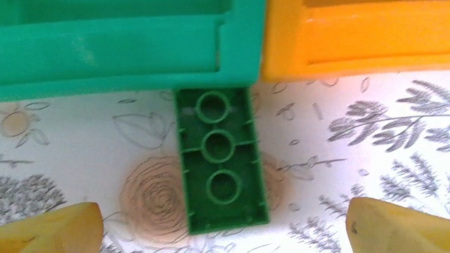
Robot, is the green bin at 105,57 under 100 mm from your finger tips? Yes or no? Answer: Yes
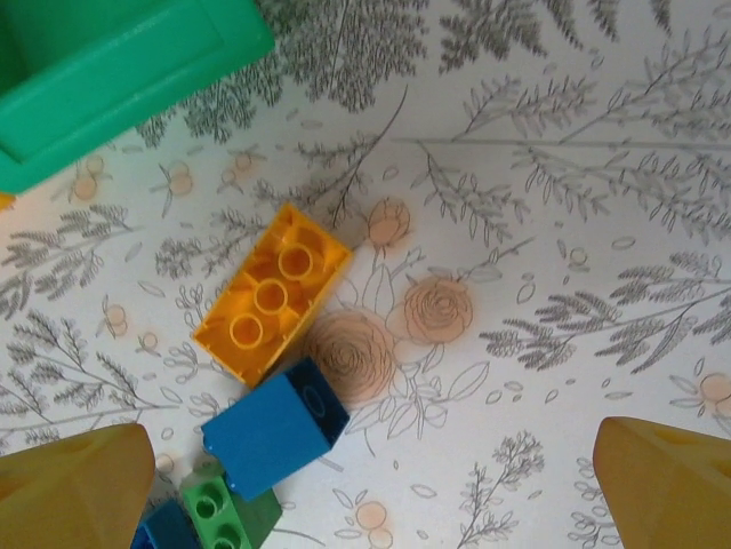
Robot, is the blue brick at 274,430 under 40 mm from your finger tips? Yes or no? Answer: No
